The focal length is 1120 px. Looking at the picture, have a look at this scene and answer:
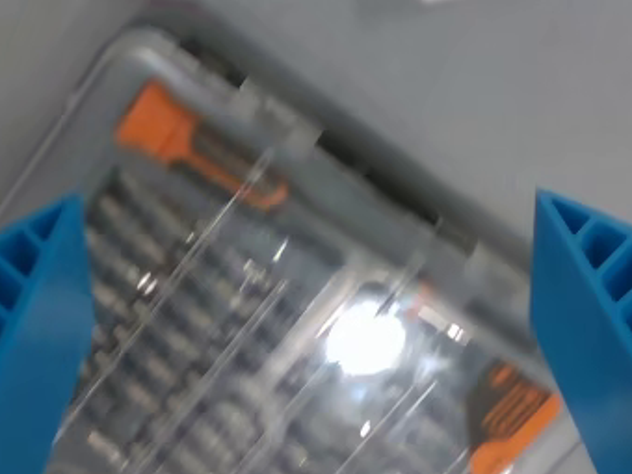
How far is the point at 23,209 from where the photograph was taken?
304mm

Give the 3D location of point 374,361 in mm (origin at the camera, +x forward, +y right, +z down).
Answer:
(319, 17, 35)

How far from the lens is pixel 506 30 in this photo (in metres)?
0.300

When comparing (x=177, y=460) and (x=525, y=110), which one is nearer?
(x=525, y=110)

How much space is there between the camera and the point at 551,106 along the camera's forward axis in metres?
0.310

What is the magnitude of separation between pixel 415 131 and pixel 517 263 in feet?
0.167

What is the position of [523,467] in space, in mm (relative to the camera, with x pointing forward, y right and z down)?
(328, 60, 67)

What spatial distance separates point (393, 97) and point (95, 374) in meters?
0.115

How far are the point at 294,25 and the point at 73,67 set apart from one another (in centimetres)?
6.1

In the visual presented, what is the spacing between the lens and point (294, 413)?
325 mm

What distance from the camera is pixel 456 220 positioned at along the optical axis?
317 millimetres

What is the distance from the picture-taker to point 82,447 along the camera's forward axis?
1.080ft

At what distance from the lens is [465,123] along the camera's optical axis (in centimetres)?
31.1

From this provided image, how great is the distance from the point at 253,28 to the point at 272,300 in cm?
7.4

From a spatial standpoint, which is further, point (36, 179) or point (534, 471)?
point (534, 471)

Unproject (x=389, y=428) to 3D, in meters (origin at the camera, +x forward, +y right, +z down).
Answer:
(0.327, 0.021, 0.055)

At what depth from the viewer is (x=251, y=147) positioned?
11.59 inches

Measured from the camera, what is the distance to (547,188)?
32.0 centimetres

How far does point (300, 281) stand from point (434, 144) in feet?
0.176

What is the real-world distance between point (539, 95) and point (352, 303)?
0.253 ft

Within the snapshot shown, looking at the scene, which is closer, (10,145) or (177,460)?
(10,145)
